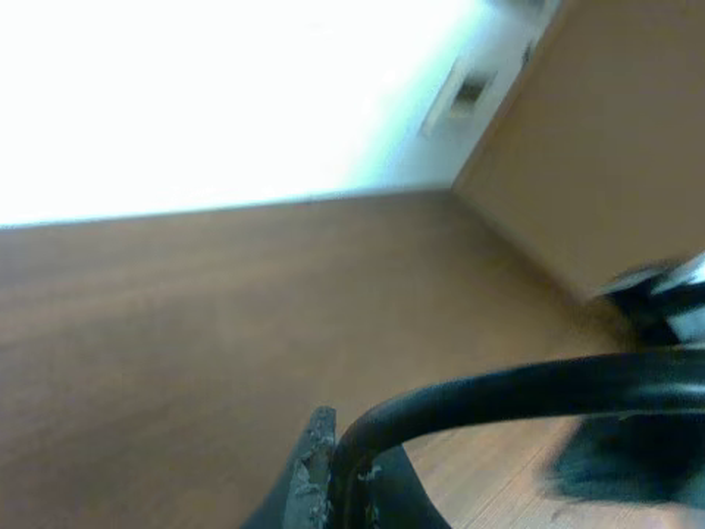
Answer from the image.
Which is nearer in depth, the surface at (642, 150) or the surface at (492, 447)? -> surface at (492, 447)
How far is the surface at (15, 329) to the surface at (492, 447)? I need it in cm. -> 48.8
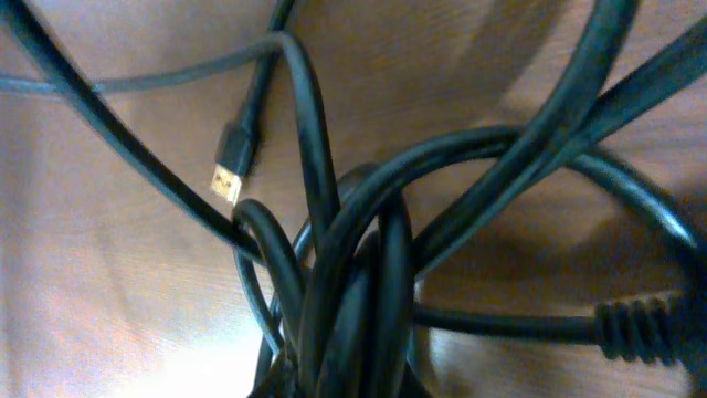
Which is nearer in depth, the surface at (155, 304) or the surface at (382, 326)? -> surface at (382, 326)
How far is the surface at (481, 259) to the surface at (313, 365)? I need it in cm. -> 5.6
